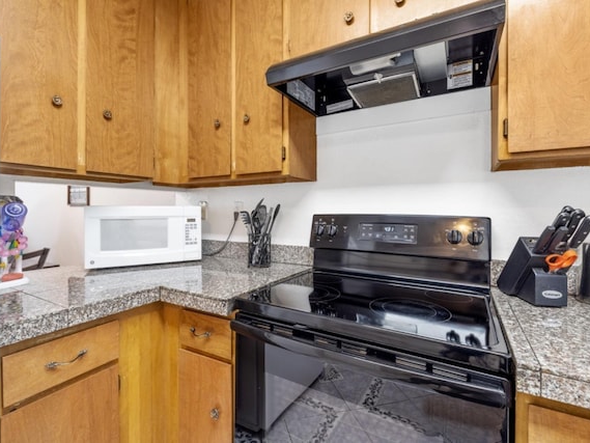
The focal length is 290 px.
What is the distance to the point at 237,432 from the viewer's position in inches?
36.2

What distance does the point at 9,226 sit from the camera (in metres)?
1.13

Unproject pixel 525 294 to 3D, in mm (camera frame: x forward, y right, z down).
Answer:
(925, 755, 238)

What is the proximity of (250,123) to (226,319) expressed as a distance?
0.90 m

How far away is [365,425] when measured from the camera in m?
0.72

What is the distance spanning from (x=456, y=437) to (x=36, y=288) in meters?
1.39

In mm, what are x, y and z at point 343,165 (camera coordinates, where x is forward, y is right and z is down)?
(1483, 254, -289)

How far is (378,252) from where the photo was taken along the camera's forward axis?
50.2 inches

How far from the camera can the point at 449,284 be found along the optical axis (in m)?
1.12

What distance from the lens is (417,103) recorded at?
129 centimetres

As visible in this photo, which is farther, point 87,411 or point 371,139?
point 371,139

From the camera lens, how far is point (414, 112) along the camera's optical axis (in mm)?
1297

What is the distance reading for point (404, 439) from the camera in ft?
2.19

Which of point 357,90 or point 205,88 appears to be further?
point 205,88

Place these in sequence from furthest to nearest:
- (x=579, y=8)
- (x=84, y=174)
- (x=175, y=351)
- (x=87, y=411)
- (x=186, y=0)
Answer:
(x=186, y=0) → (x=84, y=174) → (x=175, y=351) → (x=87, y=411) → (x=579, y=8)

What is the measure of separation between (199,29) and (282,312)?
1547 millimetres

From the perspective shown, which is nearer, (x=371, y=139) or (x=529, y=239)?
(x=529, y=239)

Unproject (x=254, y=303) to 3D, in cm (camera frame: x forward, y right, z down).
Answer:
(92, -13, 26)

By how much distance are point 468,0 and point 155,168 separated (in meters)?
1.52

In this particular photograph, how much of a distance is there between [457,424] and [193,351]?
2.79 feet

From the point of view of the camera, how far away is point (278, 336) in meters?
0.84

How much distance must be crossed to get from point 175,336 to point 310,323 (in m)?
0.60

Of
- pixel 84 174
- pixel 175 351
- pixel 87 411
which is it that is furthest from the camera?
pixel 84 174
